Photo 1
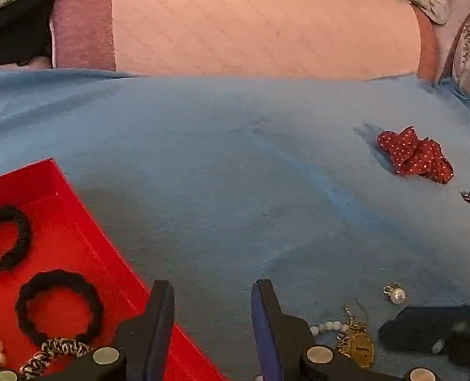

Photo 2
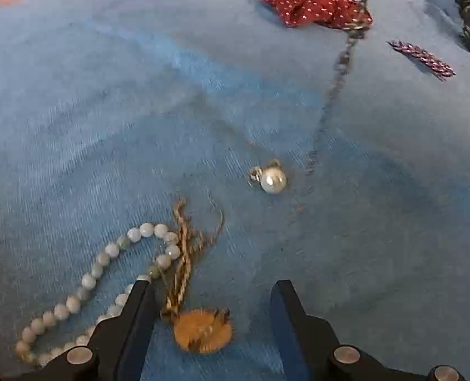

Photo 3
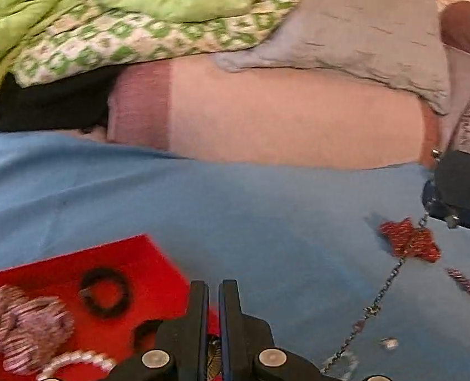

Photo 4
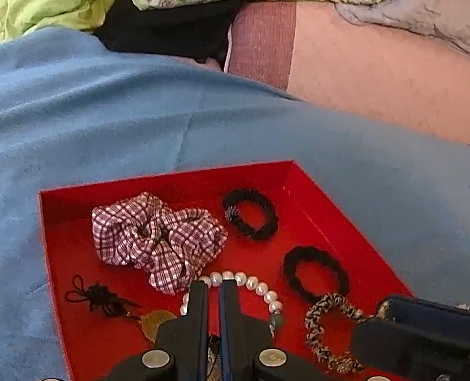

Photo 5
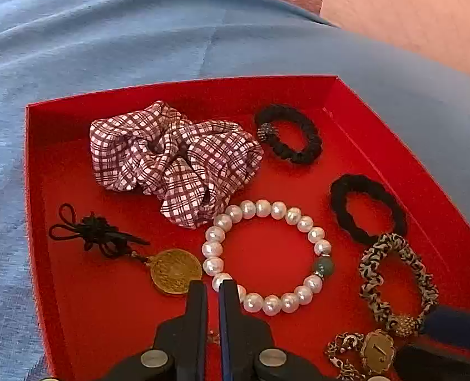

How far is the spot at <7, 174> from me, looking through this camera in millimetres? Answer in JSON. {"estimate_mm": 175}
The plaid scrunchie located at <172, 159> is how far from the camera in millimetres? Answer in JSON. {"estimate_mm": 165}
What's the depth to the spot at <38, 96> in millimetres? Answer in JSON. {"estimate_mm": 219}
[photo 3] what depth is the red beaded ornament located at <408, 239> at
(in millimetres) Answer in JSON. {"estimate_mm": 448}
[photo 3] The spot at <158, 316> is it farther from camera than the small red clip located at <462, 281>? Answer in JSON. {"estimate": false}
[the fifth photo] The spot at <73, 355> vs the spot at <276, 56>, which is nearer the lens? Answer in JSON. {"estimate": "spot at <73, 355>"}
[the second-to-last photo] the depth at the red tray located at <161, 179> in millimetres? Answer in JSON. {"estimate_mm": 267}
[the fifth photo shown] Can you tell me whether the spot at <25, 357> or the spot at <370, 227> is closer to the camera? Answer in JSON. {"estimate": "spot at <25, 357>"}
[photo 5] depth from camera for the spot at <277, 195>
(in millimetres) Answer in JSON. {"estimate_mm": 206}
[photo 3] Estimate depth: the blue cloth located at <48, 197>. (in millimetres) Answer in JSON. {"estimate_mm": 388}
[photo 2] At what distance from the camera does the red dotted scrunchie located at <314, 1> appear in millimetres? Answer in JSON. {"estimate_mm": 246}
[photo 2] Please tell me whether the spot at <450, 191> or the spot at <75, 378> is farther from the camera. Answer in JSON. {"estimate": "spot at <450, 191>"}
